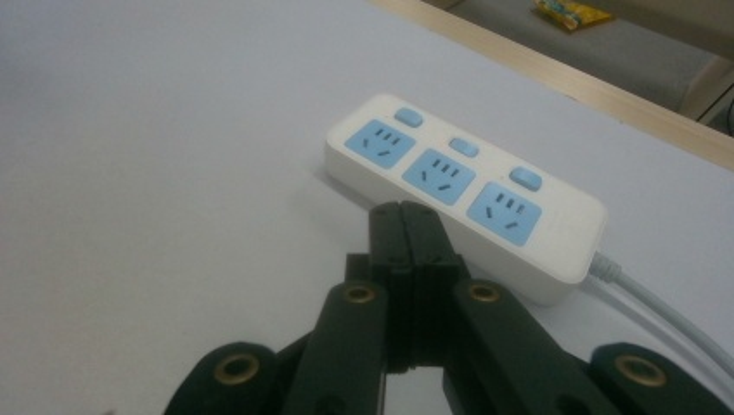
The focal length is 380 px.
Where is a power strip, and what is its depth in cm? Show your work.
Position in the image: (523, 222)
Opposite edges: (334, 126), (589, 263)
Apparent size = sqrt((589 - 334)**2 + (263 - 126)**2) = 289 px
Physical size ~ 16.4 cm
Distance from the camera = focal length * physical size / apparent size = 380 * 16.4 / 289 = 21.6 cm
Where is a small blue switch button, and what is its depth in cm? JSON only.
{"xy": [523, 177], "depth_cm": 22.3}
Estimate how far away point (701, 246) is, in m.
0.248
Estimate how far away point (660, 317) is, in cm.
21.0
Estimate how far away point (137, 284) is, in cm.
19.5
